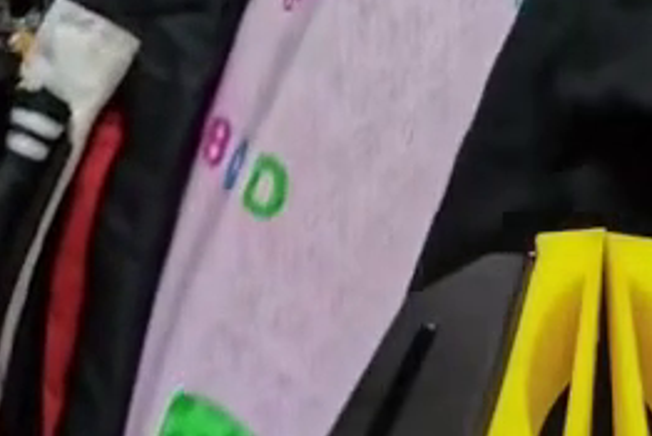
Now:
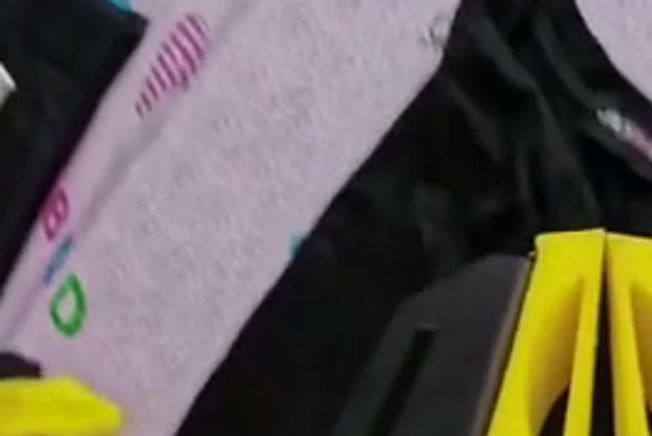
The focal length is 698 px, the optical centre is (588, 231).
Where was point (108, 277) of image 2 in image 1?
[308, 137]
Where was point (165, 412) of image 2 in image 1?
[412, 211]
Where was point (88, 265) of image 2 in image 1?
[280, 138]
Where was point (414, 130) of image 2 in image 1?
out of view
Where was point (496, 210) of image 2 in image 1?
out of view
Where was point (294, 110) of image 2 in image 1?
out of view
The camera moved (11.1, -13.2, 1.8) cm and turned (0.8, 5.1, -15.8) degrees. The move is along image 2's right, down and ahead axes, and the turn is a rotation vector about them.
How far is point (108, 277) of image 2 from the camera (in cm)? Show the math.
In image 1: (308, 137)
Lens distortion: too large to triangulate
Depth by eye ≈ 38.2 cm
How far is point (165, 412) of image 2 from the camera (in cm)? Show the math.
In image 1: (412, 211)
Lens distortion: too large to triangulate
Depth by eye ≈ 33.1 cm
